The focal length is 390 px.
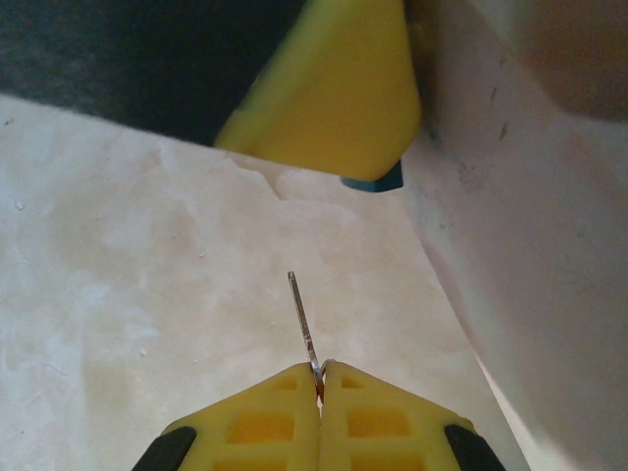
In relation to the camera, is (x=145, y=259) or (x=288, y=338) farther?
(x=145, y=259)

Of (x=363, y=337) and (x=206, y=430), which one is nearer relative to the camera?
(x=206, y=430)

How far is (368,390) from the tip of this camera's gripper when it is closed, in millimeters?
20

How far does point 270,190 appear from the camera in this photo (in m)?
0.164

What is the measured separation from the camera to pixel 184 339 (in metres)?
0.150

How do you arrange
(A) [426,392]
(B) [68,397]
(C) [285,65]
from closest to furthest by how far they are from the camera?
(C) [285,65] → (A) [426,392] → (B) [68,397]

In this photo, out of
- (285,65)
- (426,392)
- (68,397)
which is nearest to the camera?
(285,65)

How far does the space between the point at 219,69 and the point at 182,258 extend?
0.127 m

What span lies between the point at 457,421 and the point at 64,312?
166 mm

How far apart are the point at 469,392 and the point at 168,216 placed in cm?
13.7

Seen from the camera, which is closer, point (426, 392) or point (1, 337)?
point (426, 392)

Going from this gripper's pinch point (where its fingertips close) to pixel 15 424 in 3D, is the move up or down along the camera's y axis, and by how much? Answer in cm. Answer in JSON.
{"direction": "down", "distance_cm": 3.8}

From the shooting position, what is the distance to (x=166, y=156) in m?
0.181

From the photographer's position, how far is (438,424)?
0.064 meters

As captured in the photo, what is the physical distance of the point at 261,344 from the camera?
143mm

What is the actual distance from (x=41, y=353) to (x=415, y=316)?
0.154 meters

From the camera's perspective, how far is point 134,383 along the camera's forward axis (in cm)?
14.8

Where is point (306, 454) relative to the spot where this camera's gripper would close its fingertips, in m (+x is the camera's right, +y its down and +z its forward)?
(-0.002, -0.003, -0.036)

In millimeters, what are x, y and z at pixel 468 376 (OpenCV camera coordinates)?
(51, 45, 126)

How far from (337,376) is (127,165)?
15.4cm

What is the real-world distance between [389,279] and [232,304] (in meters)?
0.061

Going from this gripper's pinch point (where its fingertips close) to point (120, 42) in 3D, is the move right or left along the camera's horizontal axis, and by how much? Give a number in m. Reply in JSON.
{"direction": "left", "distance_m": 0.022}

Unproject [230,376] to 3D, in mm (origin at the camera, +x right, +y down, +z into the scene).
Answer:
(-31, 50, 142)

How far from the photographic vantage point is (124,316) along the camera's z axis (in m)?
0.158

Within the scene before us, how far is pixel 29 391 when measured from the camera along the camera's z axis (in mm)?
156

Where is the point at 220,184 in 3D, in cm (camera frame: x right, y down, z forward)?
(-4.1, -2.4, 17.0)

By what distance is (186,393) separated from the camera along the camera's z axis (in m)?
0.143
